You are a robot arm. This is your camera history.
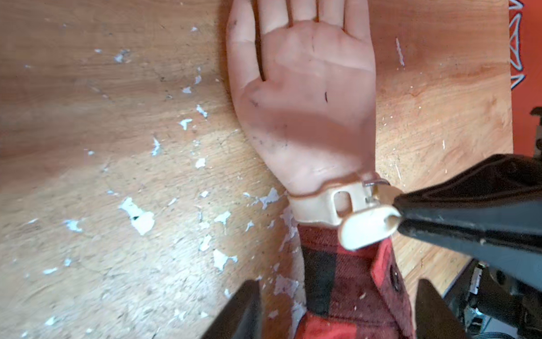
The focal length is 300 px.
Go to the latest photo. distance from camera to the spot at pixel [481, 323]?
16.6 inches
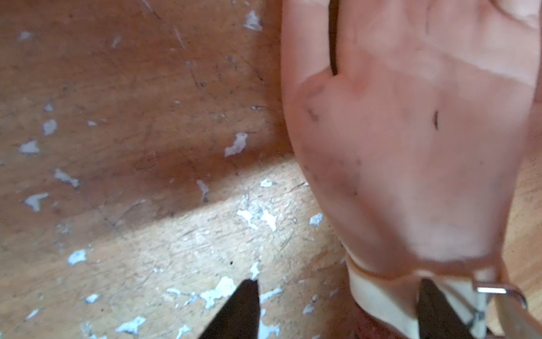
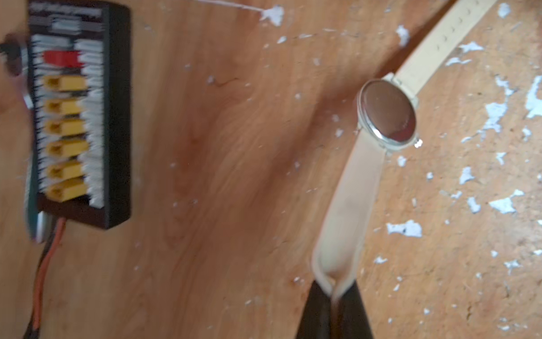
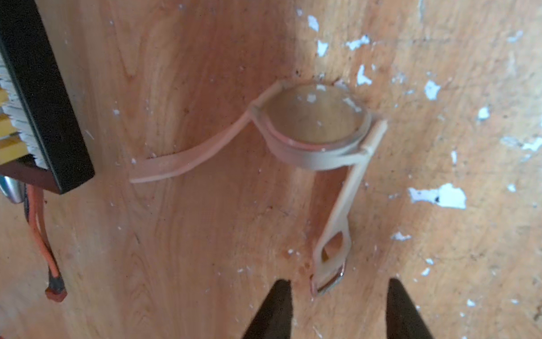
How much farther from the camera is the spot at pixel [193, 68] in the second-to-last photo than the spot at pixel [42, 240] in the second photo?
3.1 inches
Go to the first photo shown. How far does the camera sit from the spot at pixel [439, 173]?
13.6 inches
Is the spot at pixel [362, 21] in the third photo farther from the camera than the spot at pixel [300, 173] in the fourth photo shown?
yep
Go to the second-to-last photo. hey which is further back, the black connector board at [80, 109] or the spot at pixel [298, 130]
the black connector board at [80, 109]
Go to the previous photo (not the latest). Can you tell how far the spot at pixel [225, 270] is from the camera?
9.1 inches
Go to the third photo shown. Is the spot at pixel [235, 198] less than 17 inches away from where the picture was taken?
yep
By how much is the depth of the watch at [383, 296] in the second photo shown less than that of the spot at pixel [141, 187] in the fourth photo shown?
3.3 inches
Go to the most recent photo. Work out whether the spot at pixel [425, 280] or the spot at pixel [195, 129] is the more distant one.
the spot at pixel [195, 129]
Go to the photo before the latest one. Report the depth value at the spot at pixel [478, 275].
6.1 inches
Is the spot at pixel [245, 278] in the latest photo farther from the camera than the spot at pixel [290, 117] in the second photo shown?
yep
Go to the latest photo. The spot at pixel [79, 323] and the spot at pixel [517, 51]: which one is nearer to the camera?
the spot at pixel [517, 51]
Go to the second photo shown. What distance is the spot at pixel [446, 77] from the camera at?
3.6 inches
